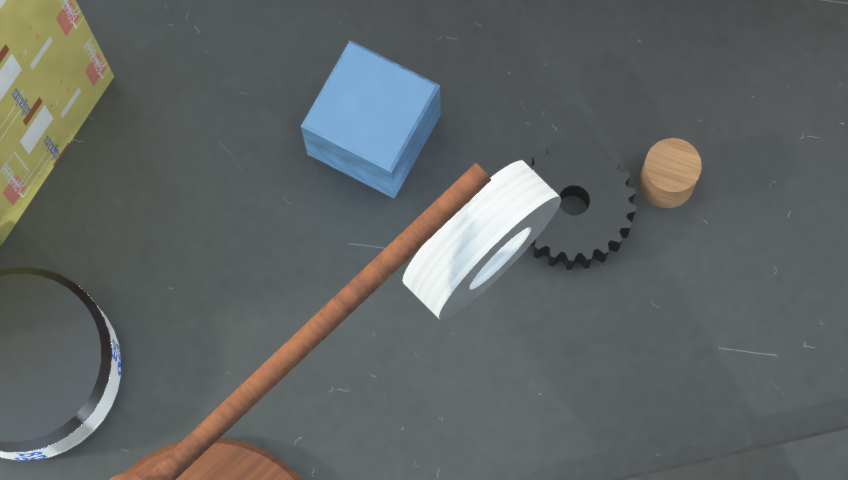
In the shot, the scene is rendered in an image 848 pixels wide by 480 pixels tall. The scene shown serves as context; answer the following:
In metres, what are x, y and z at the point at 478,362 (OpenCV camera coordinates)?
(0.025, 0.057, 0.919)

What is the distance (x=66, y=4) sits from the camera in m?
0.851

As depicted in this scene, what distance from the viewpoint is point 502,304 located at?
36.45 inches

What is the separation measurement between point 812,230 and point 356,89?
226 millimetres

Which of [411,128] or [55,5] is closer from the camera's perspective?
[55,5]

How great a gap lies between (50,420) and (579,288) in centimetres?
25.1

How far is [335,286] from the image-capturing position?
0.929 meters

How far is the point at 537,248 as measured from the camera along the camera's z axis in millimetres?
913

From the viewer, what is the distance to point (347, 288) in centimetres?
68.0

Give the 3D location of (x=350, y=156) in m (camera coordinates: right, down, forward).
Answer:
(-0.034, -0.038, 0.906)

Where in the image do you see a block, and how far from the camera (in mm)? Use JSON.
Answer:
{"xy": [371, 119], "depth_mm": 900}

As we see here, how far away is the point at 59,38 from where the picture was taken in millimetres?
864

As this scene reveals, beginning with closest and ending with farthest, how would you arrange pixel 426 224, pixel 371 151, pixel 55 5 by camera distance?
1. pixel 426 224
2. pixel 55 5
3. pixel 371 151

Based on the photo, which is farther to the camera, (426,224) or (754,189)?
(754,189)

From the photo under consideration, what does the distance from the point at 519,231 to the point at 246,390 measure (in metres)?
0.116

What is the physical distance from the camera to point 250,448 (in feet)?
2.945

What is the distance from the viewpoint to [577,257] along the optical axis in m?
0.920

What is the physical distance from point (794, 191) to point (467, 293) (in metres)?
0.266
